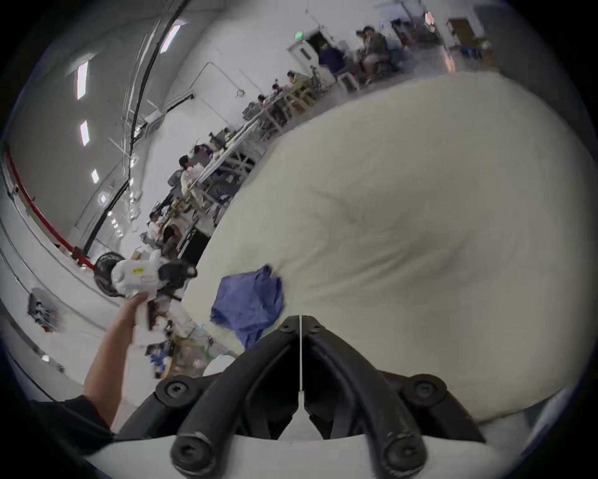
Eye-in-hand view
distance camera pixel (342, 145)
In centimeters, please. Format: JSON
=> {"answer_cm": 64.2}
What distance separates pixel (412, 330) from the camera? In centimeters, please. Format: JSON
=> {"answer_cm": 22.0}
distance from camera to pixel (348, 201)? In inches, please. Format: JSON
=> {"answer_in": 18.1}
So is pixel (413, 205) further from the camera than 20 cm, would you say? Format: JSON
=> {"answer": true}
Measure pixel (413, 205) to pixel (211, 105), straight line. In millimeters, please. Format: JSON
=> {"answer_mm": 9495}
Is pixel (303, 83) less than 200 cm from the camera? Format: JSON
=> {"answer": false}
